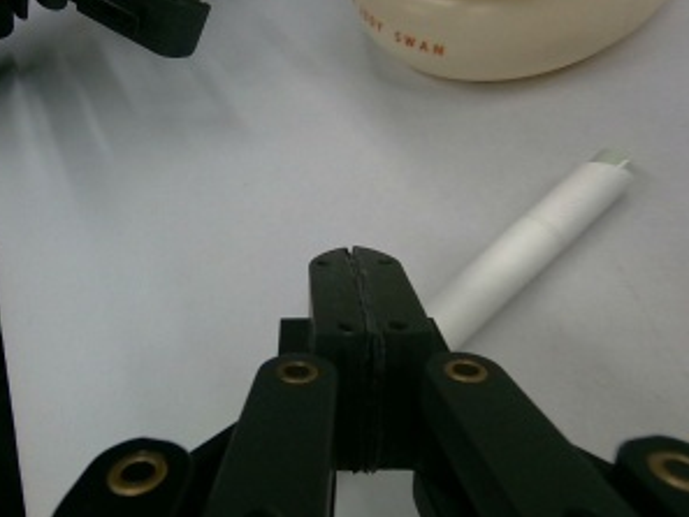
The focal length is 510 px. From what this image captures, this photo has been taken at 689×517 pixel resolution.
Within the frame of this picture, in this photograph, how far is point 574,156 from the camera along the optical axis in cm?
14.6

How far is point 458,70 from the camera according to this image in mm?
157

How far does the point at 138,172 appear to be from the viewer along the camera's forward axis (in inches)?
7.45

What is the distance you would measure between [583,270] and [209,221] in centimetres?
11.2

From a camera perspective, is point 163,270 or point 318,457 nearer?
point 318,457

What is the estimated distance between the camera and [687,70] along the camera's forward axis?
0.496 feet

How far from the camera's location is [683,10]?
0.162m

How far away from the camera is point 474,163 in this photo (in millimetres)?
153

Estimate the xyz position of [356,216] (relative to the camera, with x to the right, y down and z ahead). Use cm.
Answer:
(0.3, -1.3, 15.4)

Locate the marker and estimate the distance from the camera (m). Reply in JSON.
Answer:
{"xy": [530, 246], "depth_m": 0.130}

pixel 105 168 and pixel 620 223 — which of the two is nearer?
pixel 620 223

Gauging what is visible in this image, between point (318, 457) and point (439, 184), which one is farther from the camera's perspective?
point (439, 184)

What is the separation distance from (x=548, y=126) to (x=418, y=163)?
0.128 ft

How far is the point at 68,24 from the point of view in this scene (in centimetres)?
26.5

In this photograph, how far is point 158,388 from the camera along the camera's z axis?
0.141m

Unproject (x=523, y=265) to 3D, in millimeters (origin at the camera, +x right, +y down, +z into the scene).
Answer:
(44, 2, 128)

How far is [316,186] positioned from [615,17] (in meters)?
0.096

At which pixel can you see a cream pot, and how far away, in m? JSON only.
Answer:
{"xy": [513, 24], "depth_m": 0.139}

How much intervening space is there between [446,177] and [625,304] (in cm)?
5.8
